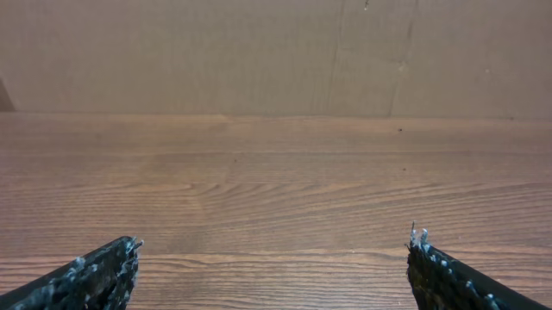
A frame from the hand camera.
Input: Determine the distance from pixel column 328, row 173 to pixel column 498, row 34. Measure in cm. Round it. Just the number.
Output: 49
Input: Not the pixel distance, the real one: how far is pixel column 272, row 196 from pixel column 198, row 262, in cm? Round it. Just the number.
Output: 13
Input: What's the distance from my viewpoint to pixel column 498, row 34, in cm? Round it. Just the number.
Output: 57
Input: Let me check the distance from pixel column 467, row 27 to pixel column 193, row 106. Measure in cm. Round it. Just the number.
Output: 59
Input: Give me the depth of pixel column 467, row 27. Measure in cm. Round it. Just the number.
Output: 56
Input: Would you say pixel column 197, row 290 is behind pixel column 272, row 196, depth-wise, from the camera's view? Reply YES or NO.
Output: NO
